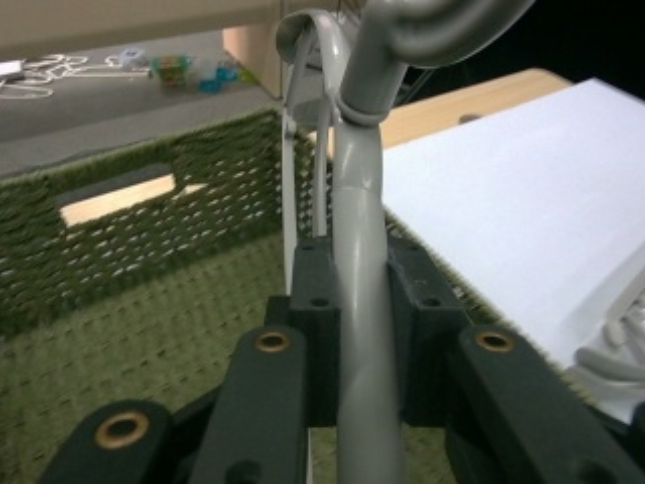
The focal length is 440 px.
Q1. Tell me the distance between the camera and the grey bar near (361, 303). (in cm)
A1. The grey bar near (361, 303) is at a depth of 9 cm.

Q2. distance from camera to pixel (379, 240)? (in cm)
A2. The estimated depth of pixel (379, 240) from the camera is 10 cm.

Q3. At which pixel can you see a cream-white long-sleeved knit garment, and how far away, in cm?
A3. There isn't a cream-white long-sleeved knit garment in this view.

